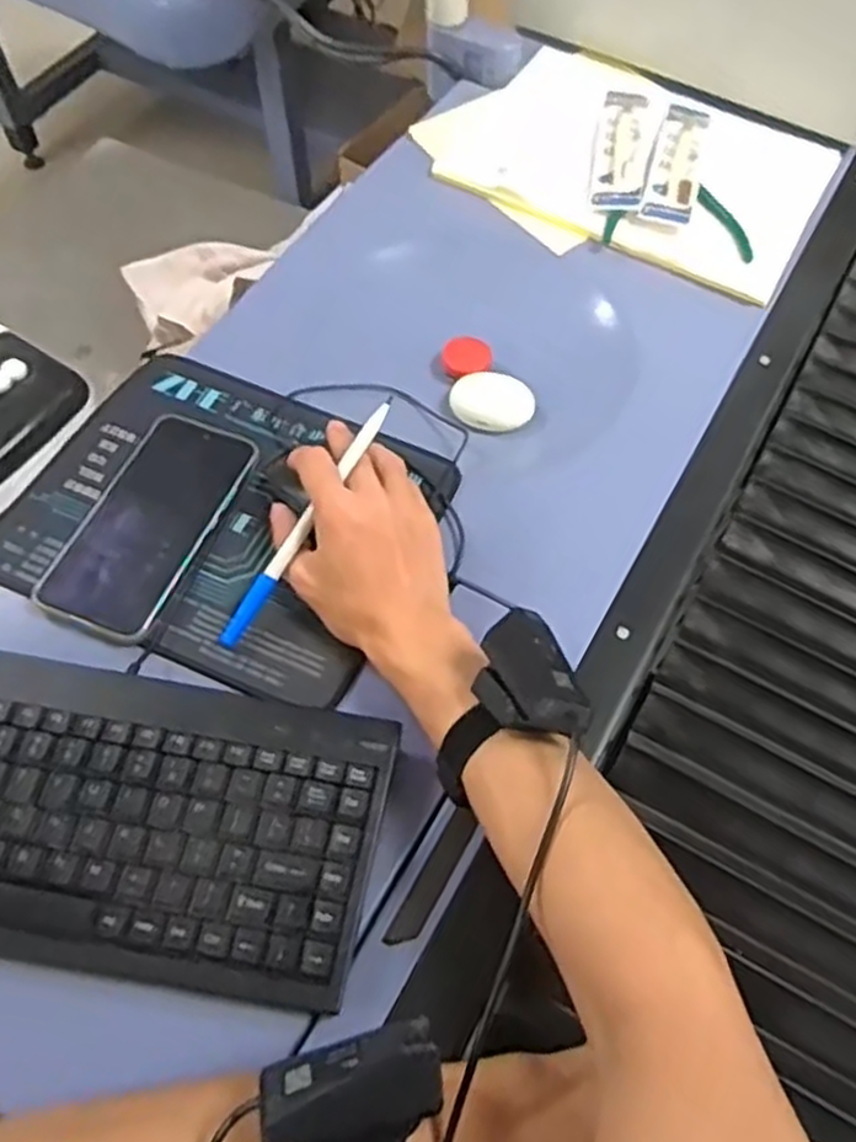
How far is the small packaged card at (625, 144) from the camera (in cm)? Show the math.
Edges: (634, 92), (607, 213)
Physical size across the view ≈ 11.3 cm
Size in the image = √((634 − 607)² + (213 − 92)²) = 124 px
Focal length ≈ 860 px
Distance from the camera = focal length × physical size / size in the image = 860 × 11.3 / 124 = 78.4 cm
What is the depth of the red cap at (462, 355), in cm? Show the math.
Edges: (439, 358), (493, 358)
Physical size across the view ≈ 4.3 cm
Size in the image = 493 − 439 = 54 px
Distance from the camera = focal length × physical size / size in the image = 860 × 4.3 / 54 = 68.5 cm
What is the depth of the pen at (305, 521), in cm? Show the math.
Edges: (385, 402), (224, 645)
Physical size across the view ≈ 17.6 cm
Size in the image = √((385 − 224)² + (645 − 402)²) = 291 px
Distance from the camera = focal length × physical size / size in the image = 860 × 17.6 / 291 = 52.0 cm
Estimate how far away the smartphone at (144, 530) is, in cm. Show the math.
Edges: (210, 427), (82, 625)
Physical size across the view ≈ 15.2 cm
Size in the image = √((210 − 82)² + (625 − 427)²) = 236 px
Distance from the camera = focal length × physical size / size in the image = 860 × 15.2 / 236 = 55.4 cm
